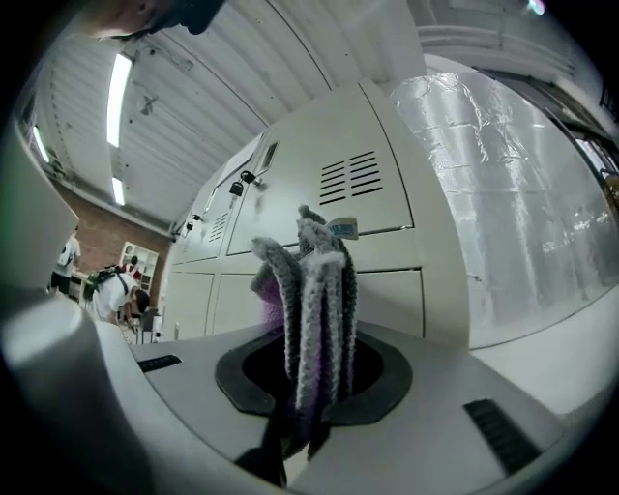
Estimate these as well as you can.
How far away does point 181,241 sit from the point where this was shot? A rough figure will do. 52 cm
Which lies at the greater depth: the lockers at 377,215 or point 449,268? The lockers at 377,215
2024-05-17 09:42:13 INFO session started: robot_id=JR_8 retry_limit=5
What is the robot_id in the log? The robot_id is JR_8.
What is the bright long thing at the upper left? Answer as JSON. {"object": "ceiling light"}
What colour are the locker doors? Off-white
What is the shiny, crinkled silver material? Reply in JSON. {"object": "foil sheet"}
